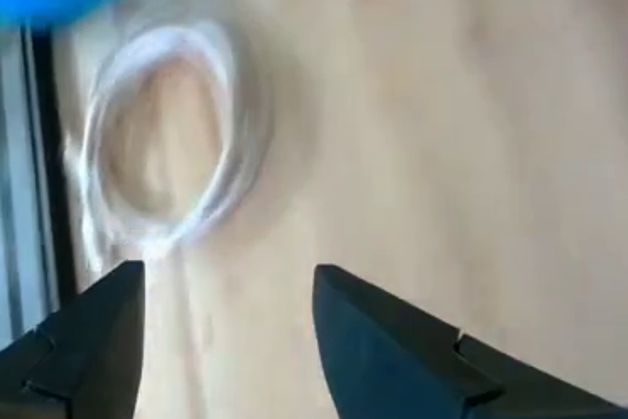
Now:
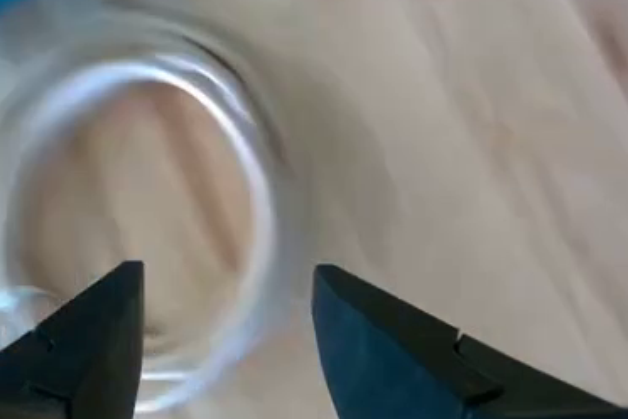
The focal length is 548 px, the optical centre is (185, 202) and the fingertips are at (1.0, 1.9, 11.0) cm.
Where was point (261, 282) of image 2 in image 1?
[229, 175]
